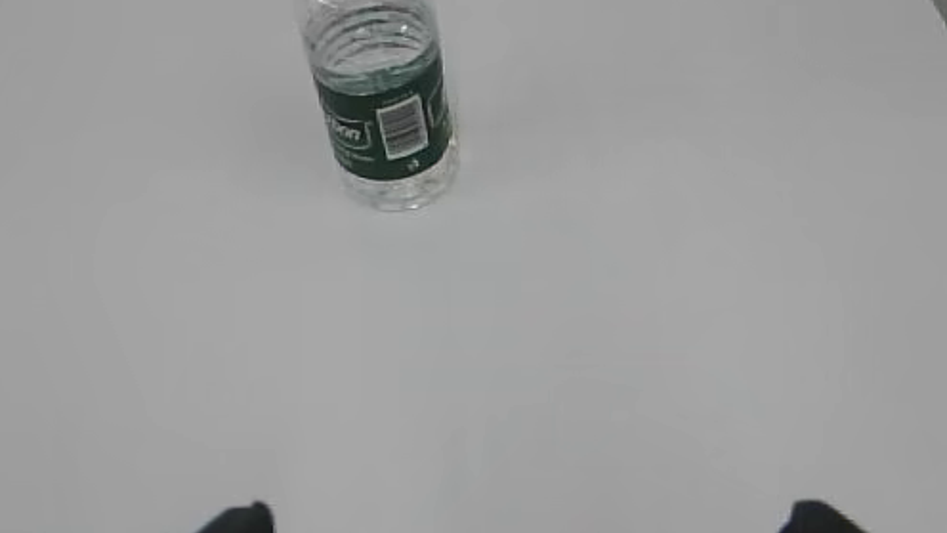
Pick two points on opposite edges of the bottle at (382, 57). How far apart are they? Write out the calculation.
True size ≈ 5.7 cm
Edge pixels: (310, 70), (440, 47)
Size in pixels = √((440 - 310)² + (70 - 47)²) = 132 px
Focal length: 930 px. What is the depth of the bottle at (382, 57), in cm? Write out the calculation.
Distance = focal length × true size / size in pixels = 930 × 5.7 / 132 = 40.2 cm
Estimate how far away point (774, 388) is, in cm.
39.7
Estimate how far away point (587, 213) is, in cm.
46.3
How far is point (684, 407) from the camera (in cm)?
39.3
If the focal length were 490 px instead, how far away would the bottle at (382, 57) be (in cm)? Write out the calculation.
Distance = focal length × true size / size in pixels = 490 × 5.7 / 132 = 21.2 cm
